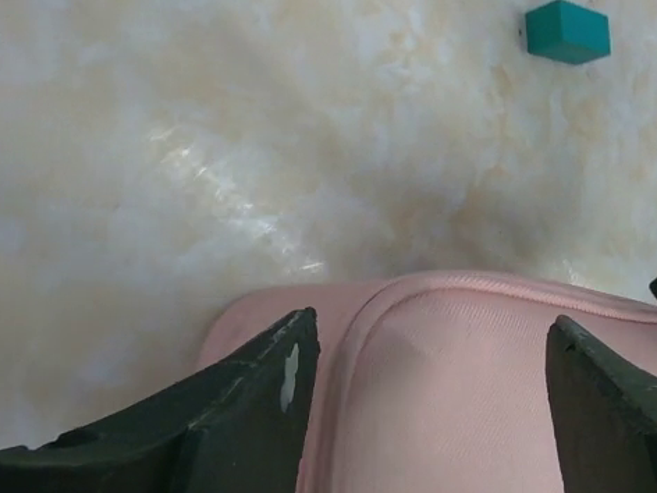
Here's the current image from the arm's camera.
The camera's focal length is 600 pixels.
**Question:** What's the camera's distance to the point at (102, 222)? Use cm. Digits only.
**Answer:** 21.9

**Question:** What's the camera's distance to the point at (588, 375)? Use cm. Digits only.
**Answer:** 10.3

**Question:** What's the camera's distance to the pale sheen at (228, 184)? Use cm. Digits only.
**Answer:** 24.3

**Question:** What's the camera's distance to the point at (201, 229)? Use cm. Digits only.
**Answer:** 23.6

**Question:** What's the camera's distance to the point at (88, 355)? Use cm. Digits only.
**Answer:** 21.4

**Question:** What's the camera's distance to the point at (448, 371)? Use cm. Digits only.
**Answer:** 17.9

